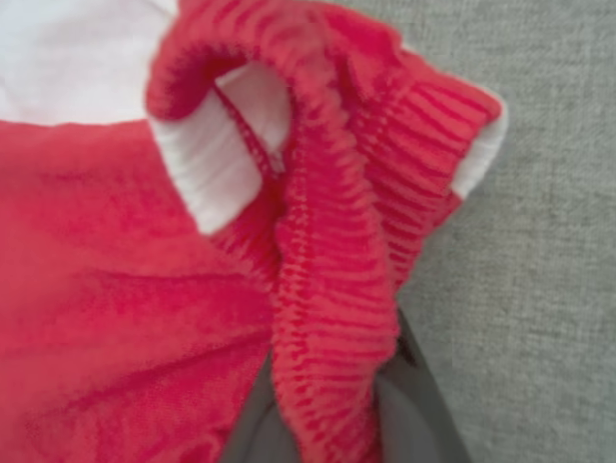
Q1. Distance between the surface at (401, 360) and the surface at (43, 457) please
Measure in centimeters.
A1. approximately 8.6 centimeters

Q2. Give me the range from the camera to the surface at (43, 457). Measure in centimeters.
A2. approximately 10.8 centimeters

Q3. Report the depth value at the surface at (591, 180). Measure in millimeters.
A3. approximately 91 millimeters

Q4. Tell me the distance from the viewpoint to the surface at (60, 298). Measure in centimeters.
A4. approximately 11.3 centimeters

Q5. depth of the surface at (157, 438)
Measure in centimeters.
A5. approximately 10.2 centimeters

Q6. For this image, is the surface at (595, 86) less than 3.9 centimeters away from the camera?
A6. no

